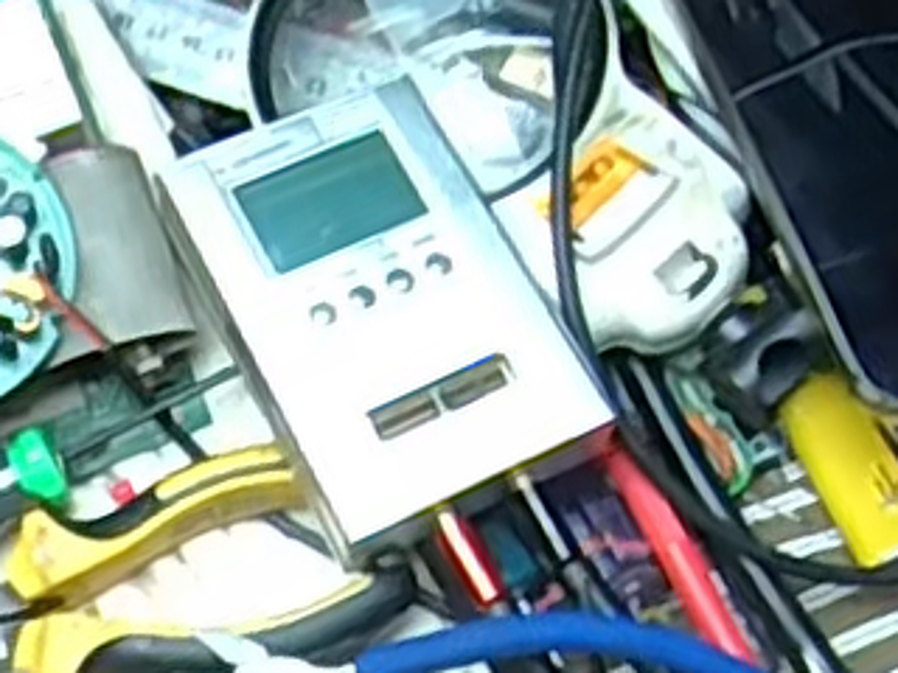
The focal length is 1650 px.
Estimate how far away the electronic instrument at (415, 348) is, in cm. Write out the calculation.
Endpoints: (277, 119), (478, 489)
Actual size ≈ 9.7 cm
Apparent size = √((478 - 277)² + (489 - 119)²) = 421 px
Depth = focal length × actual size / apparent size = 1650 × 9.7 / 421 = 38.0 cm
